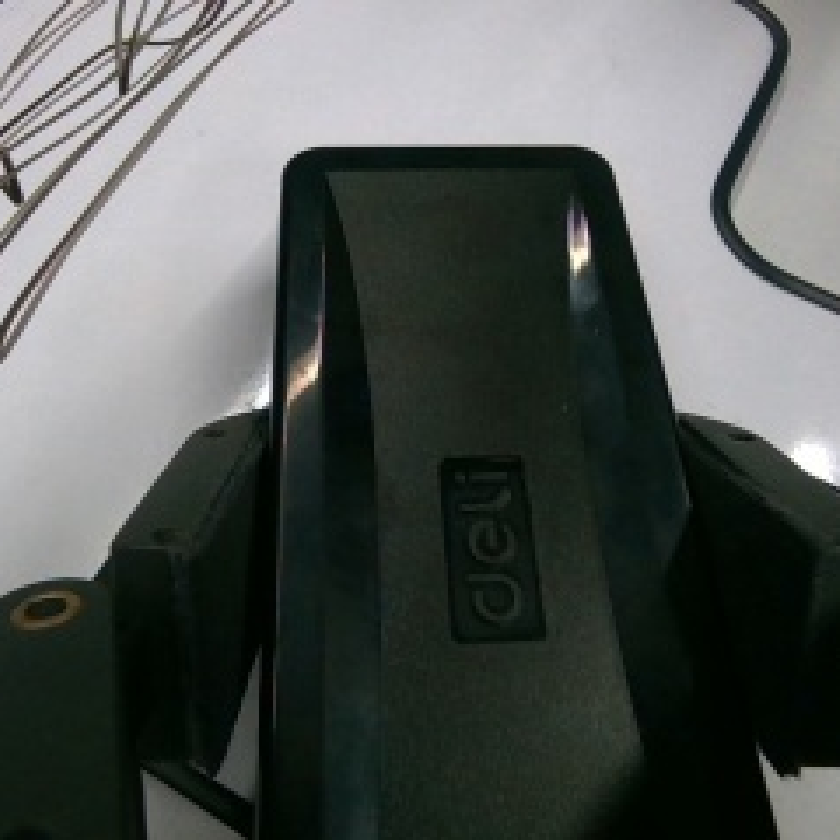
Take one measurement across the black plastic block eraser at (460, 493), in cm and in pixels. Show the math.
Physical size ≈ 4.2 cm
Endpoints: (278, 493), (687, 493)
Apparent size = 687 - 278 = 409 px
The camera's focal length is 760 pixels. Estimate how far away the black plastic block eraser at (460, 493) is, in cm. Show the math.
Distance = focal length * physical size / apparent size = 760 * 4.2 / 409 = 7.8 cm
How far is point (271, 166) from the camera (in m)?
0.150
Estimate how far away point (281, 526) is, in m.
0.075
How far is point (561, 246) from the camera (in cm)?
9.3
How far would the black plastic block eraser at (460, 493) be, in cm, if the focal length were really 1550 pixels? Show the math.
Distance = focal length * physical size / apparent size = 1550 * 4.2 / 409 = 15.9 cm
